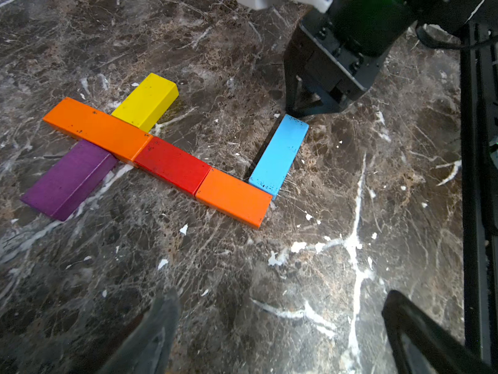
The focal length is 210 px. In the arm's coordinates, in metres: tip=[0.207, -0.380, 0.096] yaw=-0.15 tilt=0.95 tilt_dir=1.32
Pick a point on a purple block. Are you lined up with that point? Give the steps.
Purple block: at (57, 194)
Where the gripper would land if it went straight down: (262, 298)
Error right in the image ≈ -0.162 m
Error up in the image ≈ 0.067 m
Image right, in the arm's axes = (cos(yaw), sin(yaw)) = (cos(-0.15), sin(-0.15)) = (0.989, -0.149)
Image up, in the arm's axes = (-sin(yaw), cos(yaw)) = (0.149, 0.989)
Move = error right * image right + error up * image up = -0.162 * (0.989, -0.149) + 0.067 * (0.149, 0.989) = (-0.150, 0.090) m
Target = tip + move = (0.207, -0.380) + (-0.150, 0.090) = (0.057, -0.290) m
Length of the move = sqrt((-0.150)^2 + 0.090^2) = 0.175 m
Lined up (within 0.02 m)? 0.175 >= 0.02, so no
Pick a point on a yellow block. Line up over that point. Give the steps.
Yellow block: at (150, 99)
Where the gripper would land if it went straight down: (262, 298)
Error right in the image ≈ -0.118 m
Error up in the image ≈ 0.163 m
Image right, in the arm's axes = (cos(yaw), sin(yaw)) = (cos(-0.15), sin(-0.15)) = (0.989, -0.149)
Image up, in the arm's axes = (-sin(yaw), cos(yaw)) = (0.149, 0.989)
Move = error right * image right + error up * image up = -0.118 * (0.989, -0.149) + 0.163 * (0.149, 0.989) = (-0.092, 0.179) m
Target = tip + move = (0.207, -0.380) + (-0.092, 0.179) = (0.115, -0.201) m
Length of the move = sqrt((-0.092)^2 + 0.179^2) = 0.201 m
Already lined up (within 0.02 m)? 0.201 >= 0.02, so no
